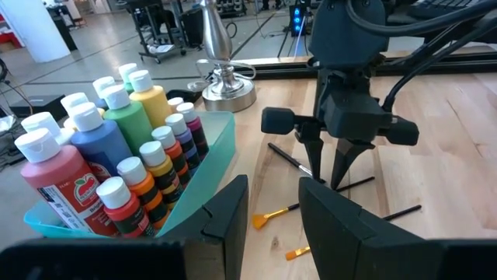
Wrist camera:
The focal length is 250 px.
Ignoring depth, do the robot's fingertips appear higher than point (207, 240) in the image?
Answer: Yes.
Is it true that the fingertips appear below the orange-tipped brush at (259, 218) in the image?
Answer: No.
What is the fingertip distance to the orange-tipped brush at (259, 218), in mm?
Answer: 223 mm.
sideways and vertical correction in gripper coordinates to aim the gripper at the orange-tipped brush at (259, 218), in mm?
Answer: Right 1 mm / down 144 mm.
